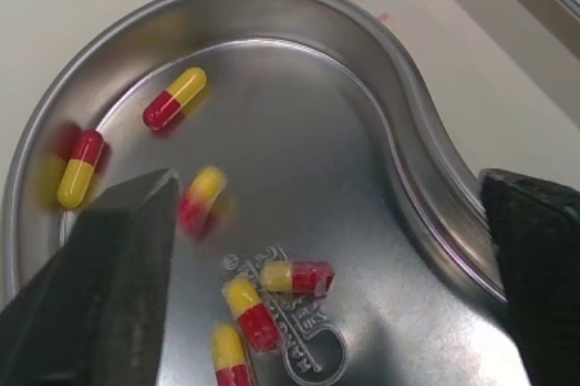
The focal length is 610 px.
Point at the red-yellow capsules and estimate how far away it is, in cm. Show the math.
Pixel: (173, 100)
Edge pixels: (148, 126), (203, 71)
Span in pixels = sqrt((203 - 148)^2 + (126 - 71)^2) = 78 px
Physical span ≈ 2.3 cm
Distance = focal length * physical span / span in pixels = 610 * 2.3 / 78 = 18.0 cm
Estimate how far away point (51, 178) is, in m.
0.164
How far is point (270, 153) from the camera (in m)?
0.172
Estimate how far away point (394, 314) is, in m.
0.150
